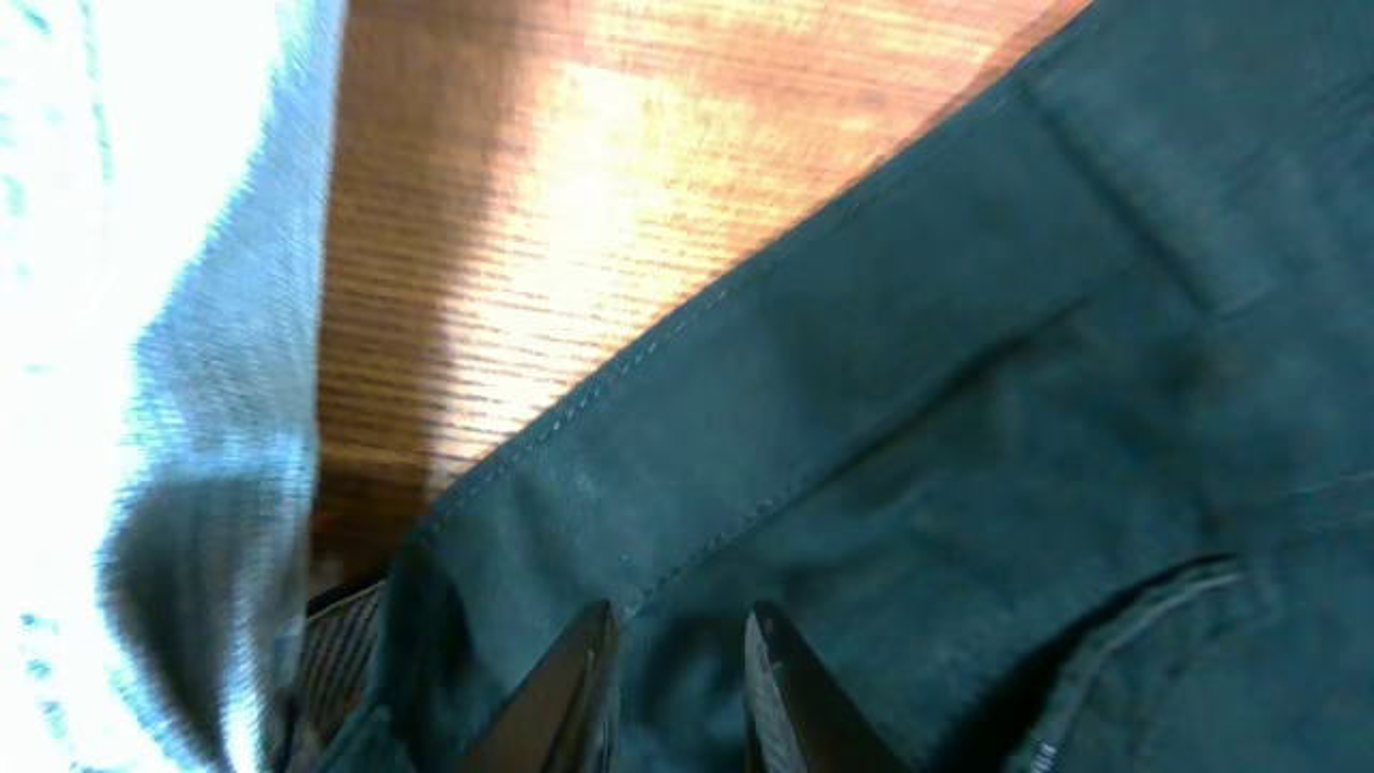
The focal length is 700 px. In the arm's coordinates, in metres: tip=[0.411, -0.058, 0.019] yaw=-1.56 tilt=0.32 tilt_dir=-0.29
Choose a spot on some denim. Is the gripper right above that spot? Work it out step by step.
Denim: at (984, 432)
Spot straight below the gripper: (667, 551)
Gap right in the picture ≈ 0.058 m
Gap up in the picture ≈ 0.020 m
Picture right, in the arm's axes = (cos(yaw), sin(yaw)) = (cos(-1.56), sin(-1.56)) = (0.011, -1.000)
Picture up, in the arm's axes = (-sin(yaw), cos(yaw)) = (1.000, 0.011)
Move = gap right * picture right + gap up * picture up = 0.058 * (0.011, -1.000) + 0.020 * (1.000, 0.011) = (0.021, -0.058) m
Target = tip + move = (0.411, -0.058) + (0.021, -0.058) = (0.432, -0.116) m
Distance to move = sqrt(0.021^2 + (-0.058)^2) = 0.062 m
Lined up (within 0.02 m)? 0.062 >= 0.02, so no
